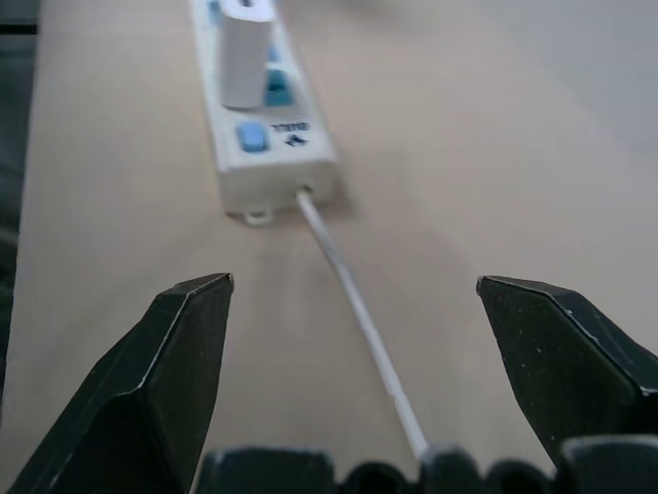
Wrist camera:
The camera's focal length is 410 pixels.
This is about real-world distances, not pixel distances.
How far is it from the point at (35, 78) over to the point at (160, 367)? 11.3 inches
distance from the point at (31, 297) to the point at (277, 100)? 6.0 inches
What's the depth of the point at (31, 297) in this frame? 7.1 inches
